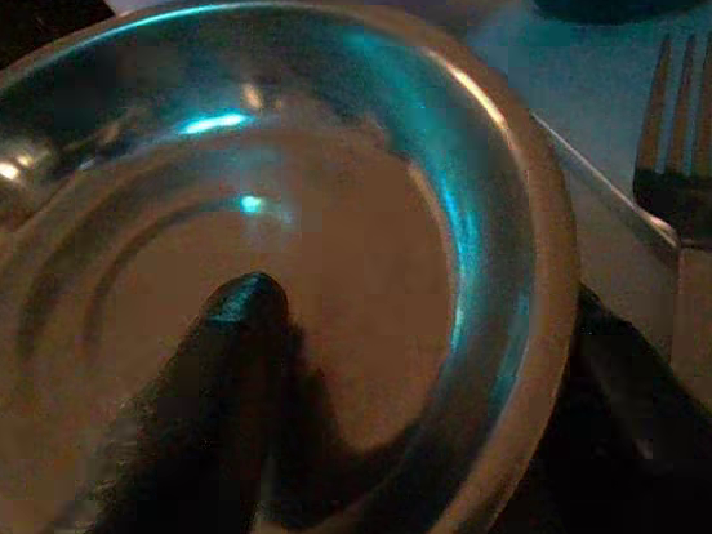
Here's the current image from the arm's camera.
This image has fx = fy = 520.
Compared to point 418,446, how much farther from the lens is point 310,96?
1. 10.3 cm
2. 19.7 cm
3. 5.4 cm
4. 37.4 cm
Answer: 3
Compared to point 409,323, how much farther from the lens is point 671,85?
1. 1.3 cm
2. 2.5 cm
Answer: 2
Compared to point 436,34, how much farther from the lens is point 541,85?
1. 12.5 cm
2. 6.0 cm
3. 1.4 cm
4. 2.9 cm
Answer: 4
